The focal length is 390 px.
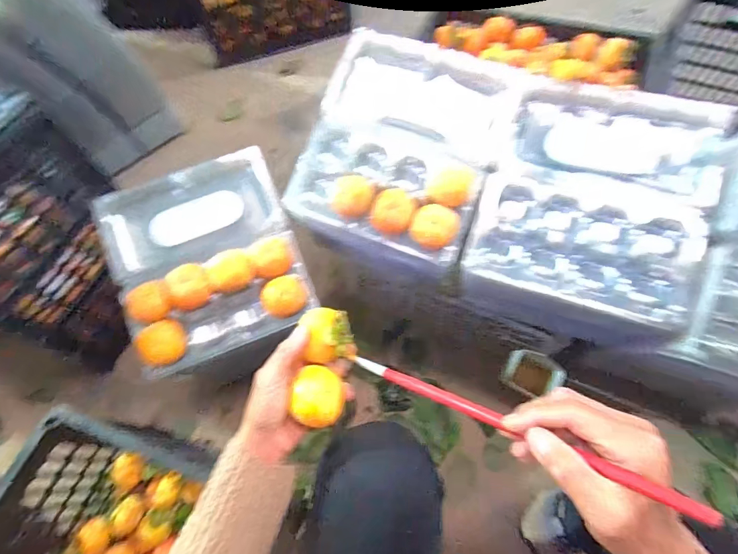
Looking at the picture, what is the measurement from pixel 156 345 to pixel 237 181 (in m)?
0.279

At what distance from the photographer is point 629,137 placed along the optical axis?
54.2 cm

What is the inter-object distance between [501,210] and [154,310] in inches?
19.88

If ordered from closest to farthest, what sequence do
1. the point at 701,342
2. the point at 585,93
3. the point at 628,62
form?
the point at 701,342 → the point at 585,93 → the point at 628,62

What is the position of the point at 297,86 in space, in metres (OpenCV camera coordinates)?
(-0.229, -0.615, 1.247)

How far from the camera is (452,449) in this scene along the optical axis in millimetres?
773

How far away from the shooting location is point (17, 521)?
53.0cm

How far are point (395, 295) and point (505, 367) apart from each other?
0.260m

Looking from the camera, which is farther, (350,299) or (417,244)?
(350,299)

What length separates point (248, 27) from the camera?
1.221m

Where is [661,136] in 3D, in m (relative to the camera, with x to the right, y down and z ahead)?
(0.396, -0.190, 0.524)

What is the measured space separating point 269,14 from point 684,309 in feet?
4.455

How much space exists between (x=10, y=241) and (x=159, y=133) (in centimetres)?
60.0

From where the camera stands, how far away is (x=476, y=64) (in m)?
0.567

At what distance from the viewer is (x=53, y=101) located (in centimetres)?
89.8

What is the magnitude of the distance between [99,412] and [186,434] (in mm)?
182

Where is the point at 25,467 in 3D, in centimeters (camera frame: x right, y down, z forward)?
(-46.4, 25.7, 52.3)

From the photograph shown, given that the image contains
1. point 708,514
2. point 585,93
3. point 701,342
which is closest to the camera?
point 708,514

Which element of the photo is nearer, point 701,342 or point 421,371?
point 701,342

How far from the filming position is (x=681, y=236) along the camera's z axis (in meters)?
0.466

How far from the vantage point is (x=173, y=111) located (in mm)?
1098

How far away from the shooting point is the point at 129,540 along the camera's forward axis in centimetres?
64.7

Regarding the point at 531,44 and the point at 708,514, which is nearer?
the point at 708,514
